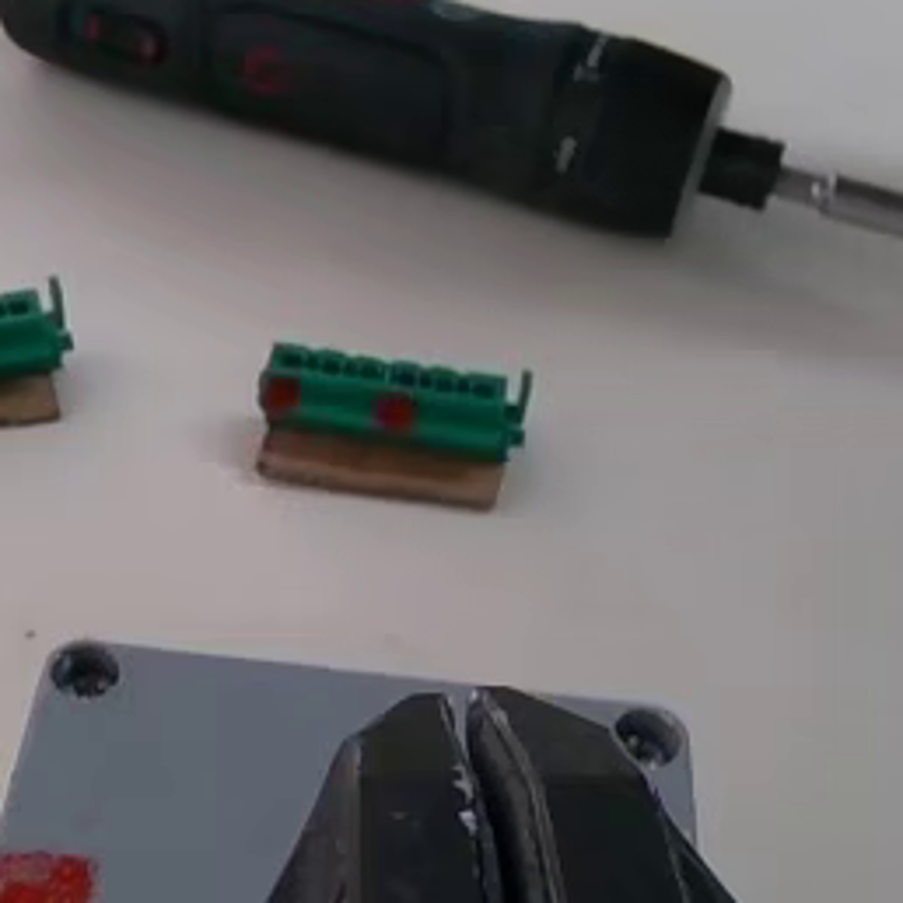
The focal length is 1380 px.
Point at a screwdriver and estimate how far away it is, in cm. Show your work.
Pixel: (589, 124)
Edge pixels: (482, 187), (529, 22)
Apparent span = √((529 − 482)² + (187 − 22)²) = 172 px
Physical span ≈ 3.5 cm
Depth = focal length × physical span ÷ apparent span = 1380 × 3.5 ÷ 172 = 28.1 cm
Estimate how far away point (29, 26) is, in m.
0.31
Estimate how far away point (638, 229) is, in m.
0.30
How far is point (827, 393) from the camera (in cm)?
28.1
